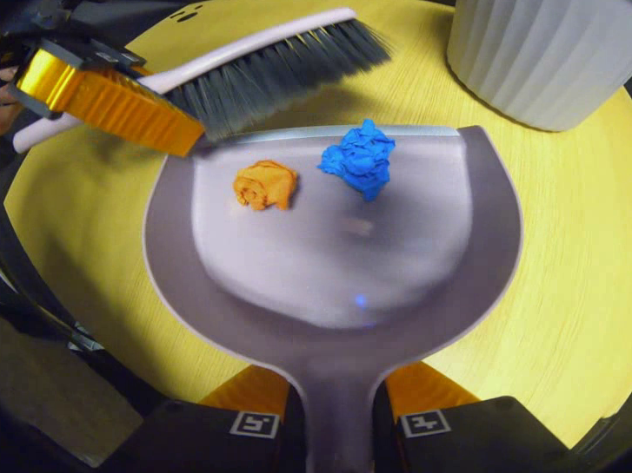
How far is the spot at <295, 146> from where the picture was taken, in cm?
Its depth is about 17.4 cm.

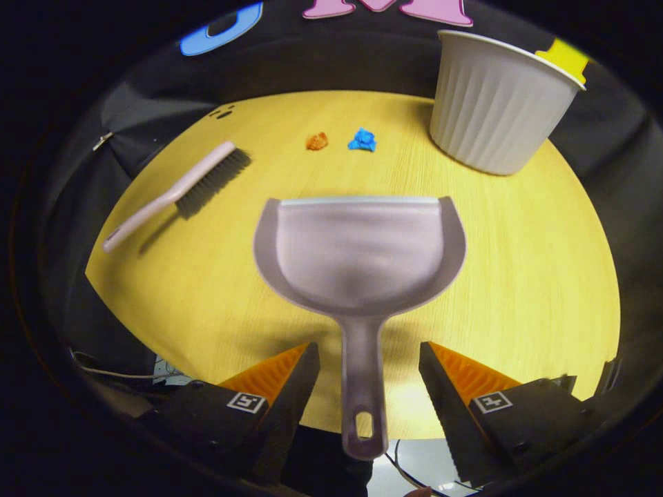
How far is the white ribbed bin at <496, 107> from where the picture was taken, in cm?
Its depth is about 15.1 cm.

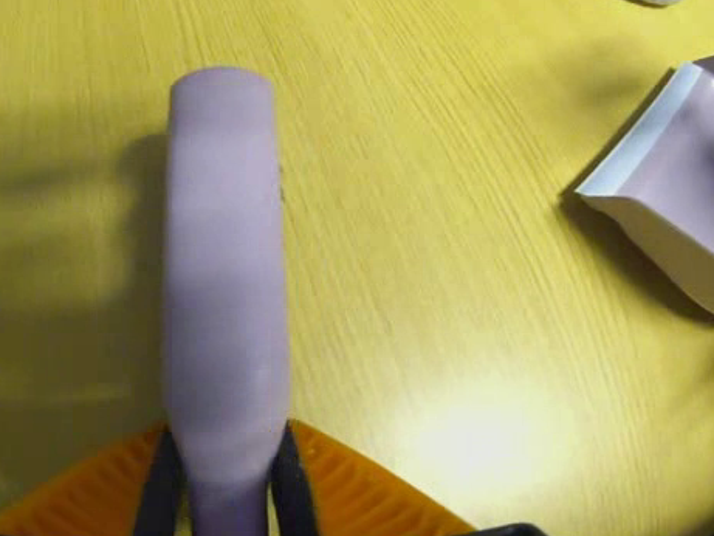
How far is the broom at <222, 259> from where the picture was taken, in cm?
Its depth is about 11.7 cm.

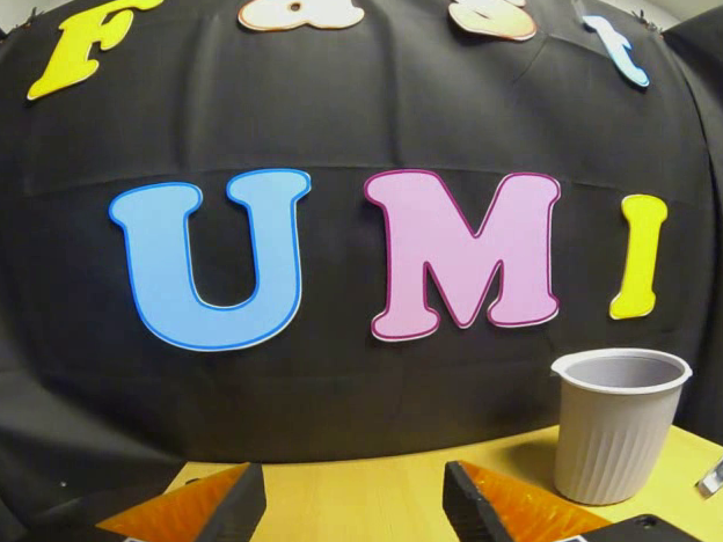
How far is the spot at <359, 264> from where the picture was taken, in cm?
Its depth is about 53.9 cm.

